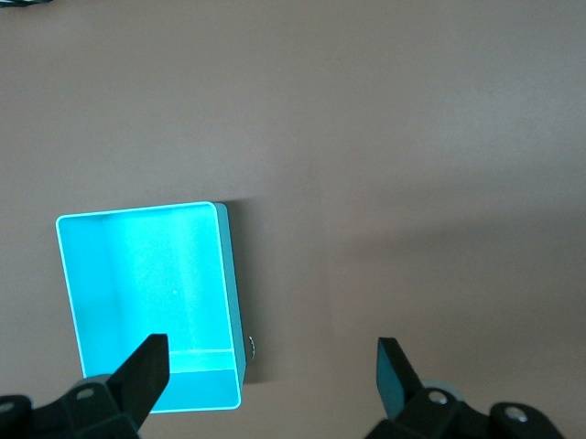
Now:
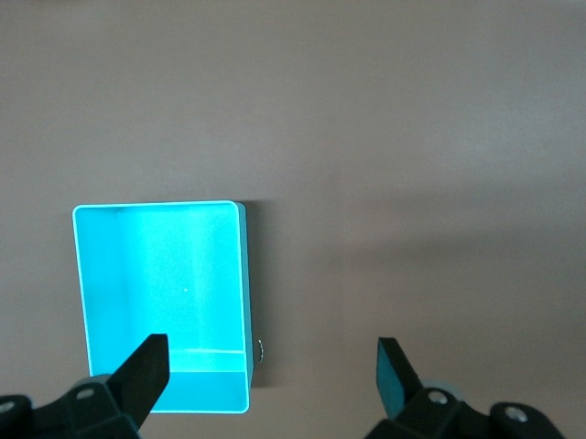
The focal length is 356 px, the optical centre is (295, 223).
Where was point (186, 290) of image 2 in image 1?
[174, 292]
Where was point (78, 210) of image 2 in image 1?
[61, 221]
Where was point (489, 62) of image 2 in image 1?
[457, 49]
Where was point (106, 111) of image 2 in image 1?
[84, 121]
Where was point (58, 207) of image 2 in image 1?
[43, 218]
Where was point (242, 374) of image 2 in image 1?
[232, 371]
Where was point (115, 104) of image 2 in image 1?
[92, 114]
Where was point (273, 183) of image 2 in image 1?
[252, 181]
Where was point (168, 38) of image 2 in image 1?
[139, 45]
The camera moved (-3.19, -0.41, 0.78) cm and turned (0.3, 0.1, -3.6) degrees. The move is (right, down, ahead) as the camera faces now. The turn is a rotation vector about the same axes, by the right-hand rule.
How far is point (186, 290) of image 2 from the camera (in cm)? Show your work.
In image 1: (174, 292)
Lens distortion: small
Corrected for the turn = (174, 292) rotated by (-0.3, -0.1, 3.6) degrees = (169, 286)
Disparity in x = 169 - 186 = -17 px
Pixels from centre = 169 - 295 = -126 px
Depth = (focal length * move right - pixels from centre * move ahead) / disparity = (356 * (-3.19) - (-126) * 0.78) / (-17) = (-1135.64 - (-98.28)) / (-17) = -1037.36 / (-17) = 61.0 cm
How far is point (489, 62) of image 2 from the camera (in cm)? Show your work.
In image 1: (457, 49)
Lens distortion: small
Corrected for the turn = (457, 49) rotated by (-0.3, -0.1, 3.6) degrees = (466, 62)
Disparity in x = 466 - 489 = -23 px
Pixels from centre = 466 - 295 = 171 px
Depth = (focal length * move right - pixels from centre * move ahead) / disparity = (356 * (-3.19) - 171 * 0.78) / (-23) = (-1135.64 - 133.38) / (-23) = -1269.02 / (-23) = 55.2 cm
